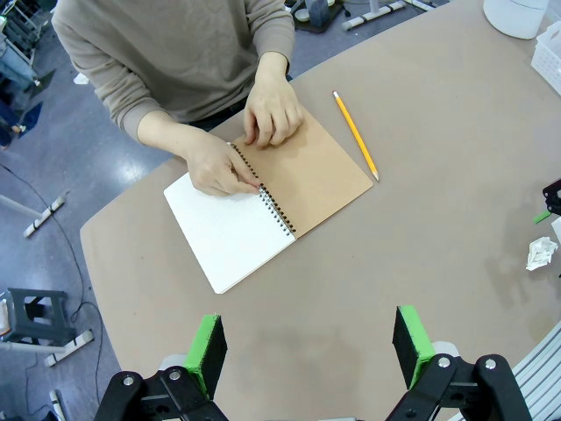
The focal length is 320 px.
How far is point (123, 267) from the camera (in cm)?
51.1
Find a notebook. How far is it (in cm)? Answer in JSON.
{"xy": [310, 179], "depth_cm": 47.5}
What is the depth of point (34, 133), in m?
2.254
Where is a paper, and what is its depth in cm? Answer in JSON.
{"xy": [542, 249], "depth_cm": 33.9}
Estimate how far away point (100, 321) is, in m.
1.444
